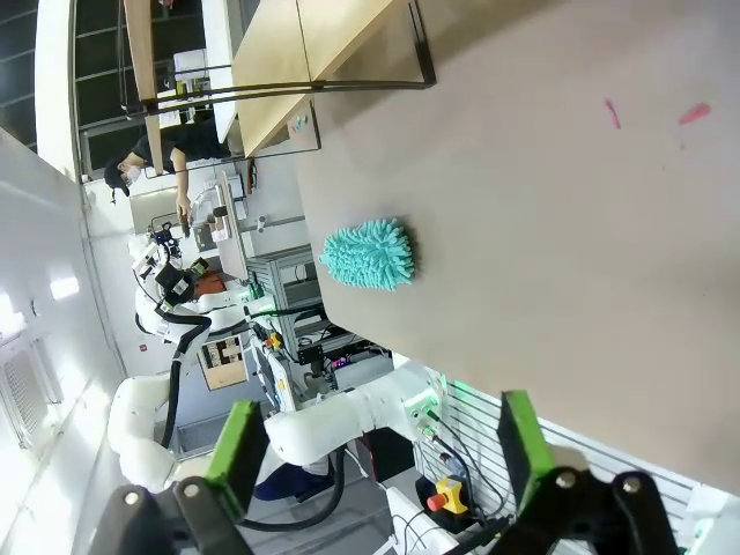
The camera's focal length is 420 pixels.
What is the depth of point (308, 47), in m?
0.397
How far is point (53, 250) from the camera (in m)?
3.669
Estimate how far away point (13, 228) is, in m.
2.652
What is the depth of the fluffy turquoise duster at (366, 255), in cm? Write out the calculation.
Actual span ≈ 11.1 cm
Edges: (366, 222), (366, 287)
Apparent span = 287 − 222 = 65 px
Depth = focal length × actual span ÷ apparent span = 420 × 11.1 ÷ 65 = 71.7 cm
